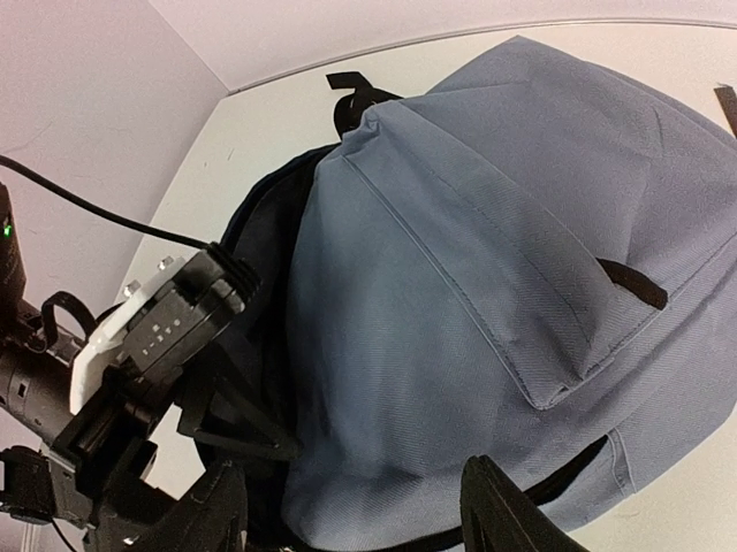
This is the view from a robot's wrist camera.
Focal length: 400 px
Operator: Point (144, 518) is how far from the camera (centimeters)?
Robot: It's roughly 11.2 centimeters from the lens.
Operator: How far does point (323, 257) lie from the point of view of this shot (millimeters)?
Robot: Approximately 278 millimeters.
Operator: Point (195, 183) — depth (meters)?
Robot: It's about 0.623 meters away.
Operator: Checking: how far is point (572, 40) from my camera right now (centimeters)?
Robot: About 40.1 centimeters.
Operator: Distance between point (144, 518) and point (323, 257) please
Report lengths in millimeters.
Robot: Roughly 202 millimeters.
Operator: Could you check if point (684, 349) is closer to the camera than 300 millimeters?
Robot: Yes
